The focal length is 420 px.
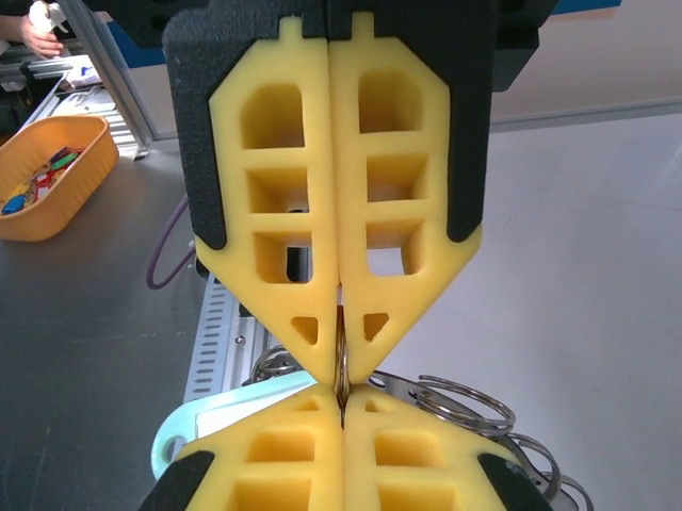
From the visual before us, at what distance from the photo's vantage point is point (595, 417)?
38.0 cm

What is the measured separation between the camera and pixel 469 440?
67 mm

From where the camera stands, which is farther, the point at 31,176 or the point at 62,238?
the point at 31,176

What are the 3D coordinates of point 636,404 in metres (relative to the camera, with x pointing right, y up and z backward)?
(0.276, -0.138, -0.384)

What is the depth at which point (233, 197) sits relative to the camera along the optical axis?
72mm

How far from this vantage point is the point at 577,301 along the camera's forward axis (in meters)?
0.46

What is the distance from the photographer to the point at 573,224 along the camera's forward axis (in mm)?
529

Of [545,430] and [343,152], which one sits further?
[545,430]

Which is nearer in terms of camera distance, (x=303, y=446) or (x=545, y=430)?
(x=303, y=446)

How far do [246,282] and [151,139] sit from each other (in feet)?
2.53

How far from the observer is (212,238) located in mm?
74

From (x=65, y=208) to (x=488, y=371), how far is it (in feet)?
2.00

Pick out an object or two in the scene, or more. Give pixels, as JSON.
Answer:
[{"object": "keyring", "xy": [470, 411]}, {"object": "teal key", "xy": [209, 426]}]

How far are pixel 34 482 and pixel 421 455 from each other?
0.48 m

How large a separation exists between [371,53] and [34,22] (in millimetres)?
1246

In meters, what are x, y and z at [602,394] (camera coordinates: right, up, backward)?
(0.250, -0.132, -0.393)

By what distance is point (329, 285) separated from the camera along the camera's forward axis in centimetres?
7.6

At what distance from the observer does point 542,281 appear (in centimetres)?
47.9
